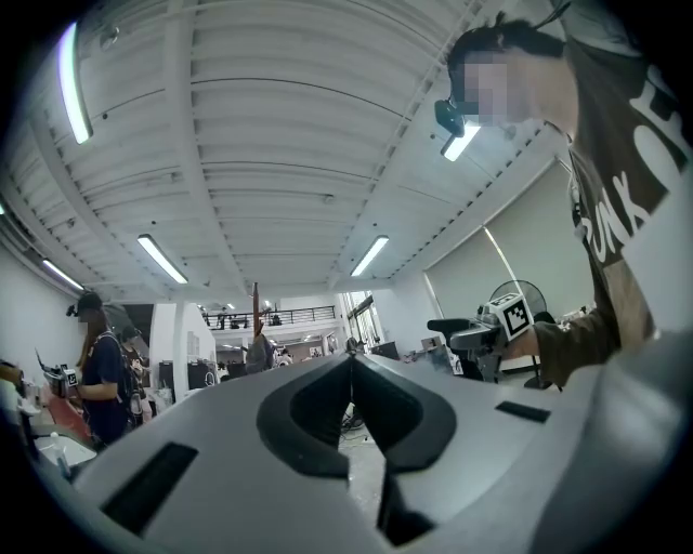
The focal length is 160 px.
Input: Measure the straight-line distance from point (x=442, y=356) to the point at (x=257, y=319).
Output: Roughly 362 centimeters in a straight line.
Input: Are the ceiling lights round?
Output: No, they are long and straight.
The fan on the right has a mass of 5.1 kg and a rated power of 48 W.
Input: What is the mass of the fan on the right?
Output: The fan on the right has a mass of 5.1 kg.
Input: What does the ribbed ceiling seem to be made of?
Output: Painted metal
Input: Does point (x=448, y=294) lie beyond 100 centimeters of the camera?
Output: Yes
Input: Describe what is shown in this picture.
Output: A fisheye view past a gripper's black jaws shows a large white indoor space with people wearing head-mounted gear and holding handheld devices.
